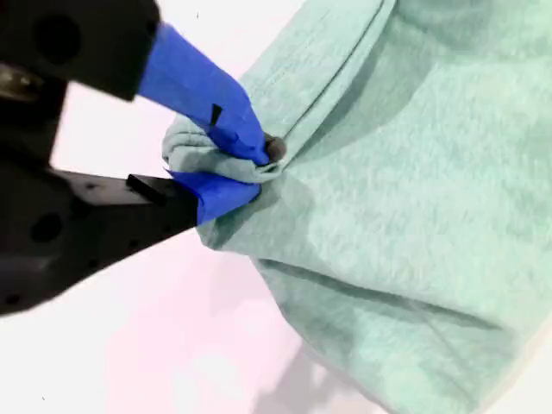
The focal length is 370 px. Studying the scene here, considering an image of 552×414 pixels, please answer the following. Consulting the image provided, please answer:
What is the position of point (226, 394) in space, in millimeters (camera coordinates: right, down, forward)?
(-38, 117, 207)

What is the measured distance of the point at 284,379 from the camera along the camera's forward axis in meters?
0.18

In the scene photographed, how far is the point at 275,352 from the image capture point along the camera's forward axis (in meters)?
0.19

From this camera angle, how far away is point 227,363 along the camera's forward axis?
212 mm

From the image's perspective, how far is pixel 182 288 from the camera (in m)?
0.25

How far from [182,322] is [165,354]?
2.7cm

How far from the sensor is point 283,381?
0.18 metres

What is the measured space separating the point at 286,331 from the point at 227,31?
240mm

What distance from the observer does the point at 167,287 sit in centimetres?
26.3

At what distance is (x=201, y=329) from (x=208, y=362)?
0.070 feet

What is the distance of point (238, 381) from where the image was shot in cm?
20.3

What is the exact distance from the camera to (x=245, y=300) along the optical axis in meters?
0.21

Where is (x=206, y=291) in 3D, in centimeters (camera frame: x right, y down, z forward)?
(-5.6, 6.4, 23.6)

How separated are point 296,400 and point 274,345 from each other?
1.12 inches

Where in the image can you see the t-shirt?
(414, 198)
